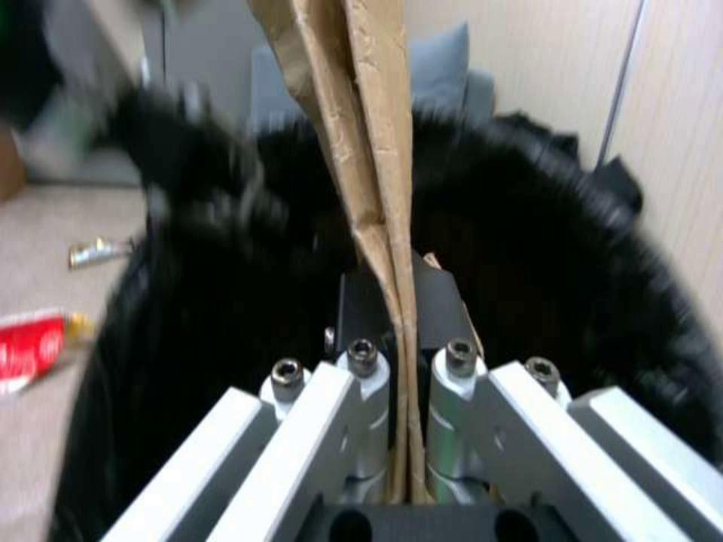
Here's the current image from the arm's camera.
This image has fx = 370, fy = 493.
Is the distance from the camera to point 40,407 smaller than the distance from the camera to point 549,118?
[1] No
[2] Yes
[2]

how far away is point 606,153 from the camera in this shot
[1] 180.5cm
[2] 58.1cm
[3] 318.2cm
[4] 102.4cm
[4]

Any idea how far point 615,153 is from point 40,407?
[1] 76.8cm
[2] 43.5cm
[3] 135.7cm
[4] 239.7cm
[3]

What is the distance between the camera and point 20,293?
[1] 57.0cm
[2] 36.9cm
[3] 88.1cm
[3]

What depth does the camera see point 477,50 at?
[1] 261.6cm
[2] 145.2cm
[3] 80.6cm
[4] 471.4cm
[2]

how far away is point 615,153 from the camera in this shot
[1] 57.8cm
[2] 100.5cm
[2]

